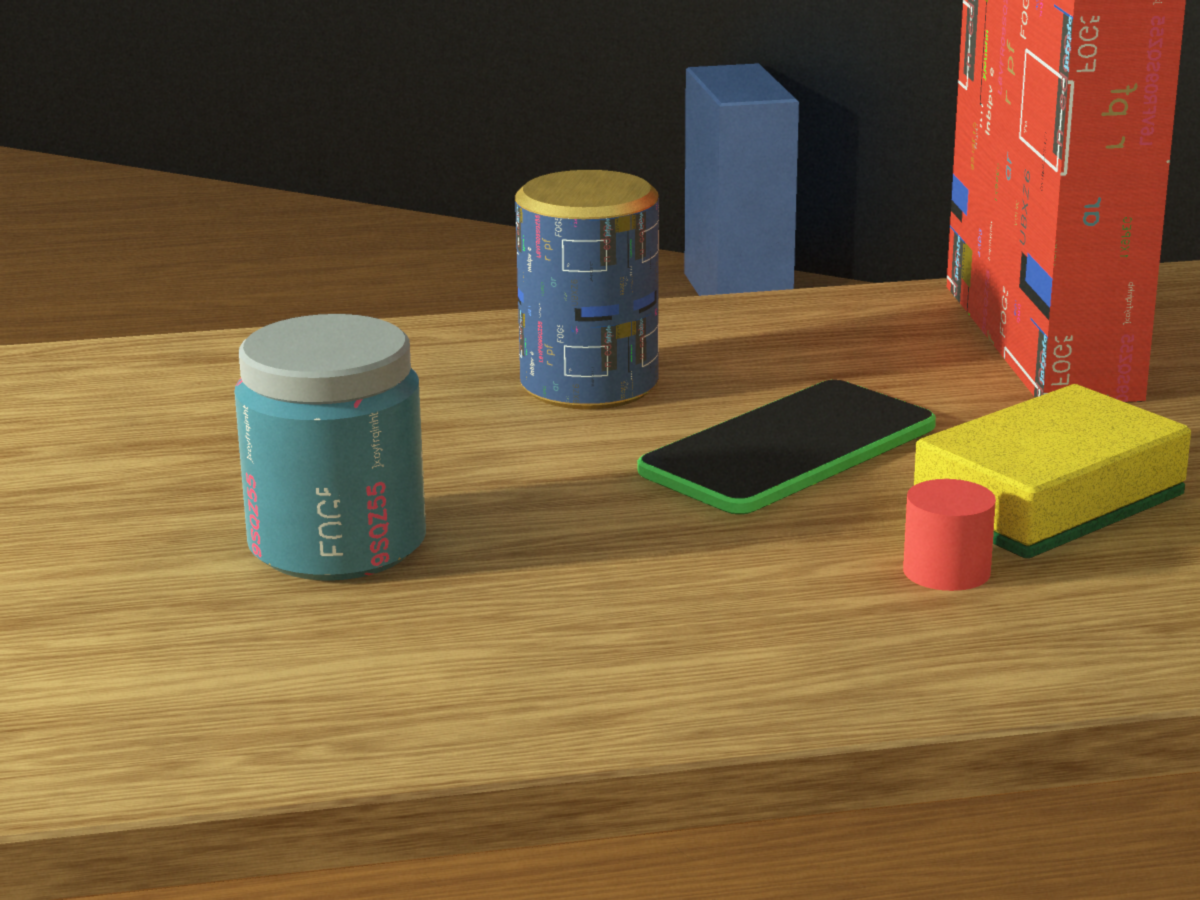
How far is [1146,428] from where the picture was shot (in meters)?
1.005

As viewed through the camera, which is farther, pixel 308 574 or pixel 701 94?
pixel 701 94

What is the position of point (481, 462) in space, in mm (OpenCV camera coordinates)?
(-59, 6, 1062)

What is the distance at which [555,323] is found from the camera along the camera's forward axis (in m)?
1.103

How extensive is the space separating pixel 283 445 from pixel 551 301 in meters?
0.225

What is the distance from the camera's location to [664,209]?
374.0 centimetres

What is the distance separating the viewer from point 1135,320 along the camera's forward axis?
3.625 feet

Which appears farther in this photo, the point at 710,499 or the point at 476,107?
the point at 476,107

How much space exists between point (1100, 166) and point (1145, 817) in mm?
1218

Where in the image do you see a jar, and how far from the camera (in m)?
(330, 446), 0.915 m

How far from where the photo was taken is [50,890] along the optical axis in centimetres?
77.8

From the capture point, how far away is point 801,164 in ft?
11.762

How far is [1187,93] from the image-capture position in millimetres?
3240

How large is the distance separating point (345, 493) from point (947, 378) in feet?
1.250

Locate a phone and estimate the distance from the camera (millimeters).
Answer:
(785, 446), 1056 millimeters

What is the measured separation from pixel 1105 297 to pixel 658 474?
0.255 m

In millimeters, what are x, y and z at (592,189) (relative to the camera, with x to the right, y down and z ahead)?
(-4, -134, 1106)

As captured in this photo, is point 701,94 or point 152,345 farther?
point 701,94

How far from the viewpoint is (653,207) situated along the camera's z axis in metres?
1.098
